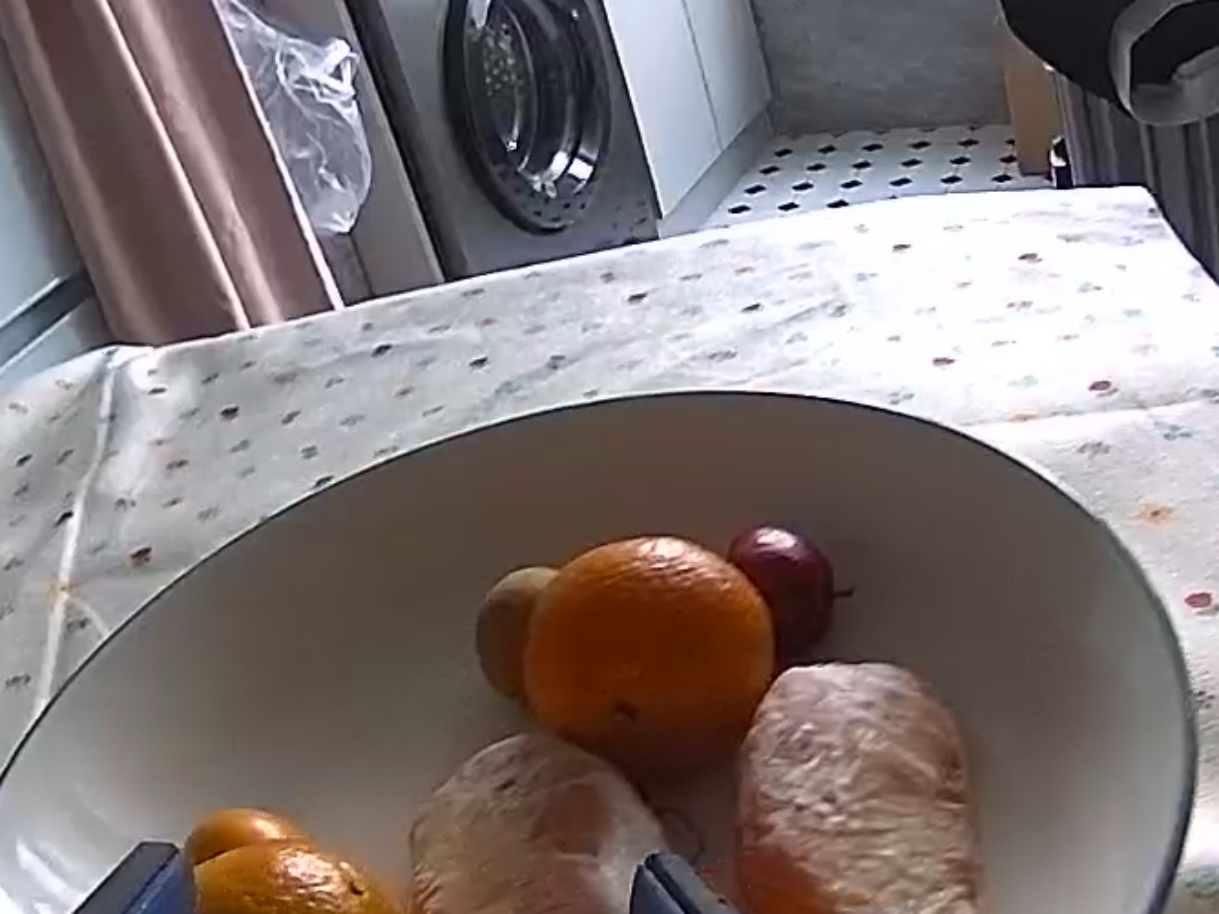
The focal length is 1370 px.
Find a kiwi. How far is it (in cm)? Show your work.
Location: (510, 626)
Edge pixels: (494, 690), (521, 568)
Apparent size = √((521 − 494)² + (690 − 568)²) = 125 px
Actual size ≈ 2.4 cm
Depth = focal length × actual size ÷ apparent size = 1370 × 2.4 ÷ 125 = 26.3 cm
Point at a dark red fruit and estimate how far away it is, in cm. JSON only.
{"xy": [783, 566], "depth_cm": 24.6}
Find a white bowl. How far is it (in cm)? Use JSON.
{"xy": [1126, 608], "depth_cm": 19.2}
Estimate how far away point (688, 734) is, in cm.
22.3
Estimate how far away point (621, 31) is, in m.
2.070
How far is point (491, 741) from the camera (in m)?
0.265
